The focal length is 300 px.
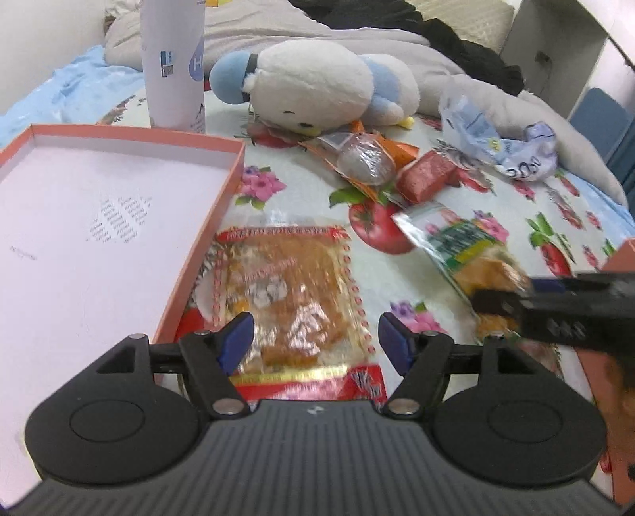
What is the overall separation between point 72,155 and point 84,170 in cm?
4.4

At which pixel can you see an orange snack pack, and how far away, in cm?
(290,294), 19.2 cm

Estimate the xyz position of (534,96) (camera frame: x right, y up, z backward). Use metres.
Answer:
(0.849, 0.597, -0.807)

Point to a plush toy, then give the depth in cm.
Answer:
[314, 85], 25.2 cm

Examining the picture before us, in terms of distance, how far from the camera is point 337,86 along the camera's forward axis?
0.26m

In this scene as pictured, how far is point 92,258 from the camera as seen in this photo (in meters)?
0.17

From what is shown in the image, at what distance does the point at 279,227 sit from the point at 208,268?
0.07 metres

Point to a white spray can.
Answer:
[173, 60]

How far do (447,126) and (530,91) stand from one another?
1.90 metres

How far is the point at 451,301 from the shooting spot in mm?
219

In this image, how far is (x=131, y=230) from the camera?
0.20 meters

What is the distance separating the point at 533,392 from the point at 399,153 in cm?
26.6

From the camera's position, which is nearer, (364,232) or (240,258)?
(240,258)

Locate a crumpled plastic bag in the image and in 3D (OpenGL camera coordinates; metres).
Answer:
[504, 143], at (0.317, 0.179, -0.406)

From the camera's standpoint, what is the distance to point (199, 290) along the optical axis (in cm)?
18.4

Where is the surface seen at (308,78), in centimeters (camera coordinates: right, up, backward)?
(-0.8, 16.2, -24.9)

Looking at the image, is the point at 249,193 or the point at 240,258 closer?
the point at 240,258

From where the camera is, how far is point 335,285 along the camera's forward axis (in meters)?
0.20

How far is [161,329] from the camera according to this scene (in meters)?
0.13

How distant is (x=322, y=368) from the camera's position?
0.17 metres

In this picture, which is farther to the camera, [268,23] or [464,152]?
[268,23]

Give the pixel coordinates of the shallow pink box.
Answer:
(206,222)
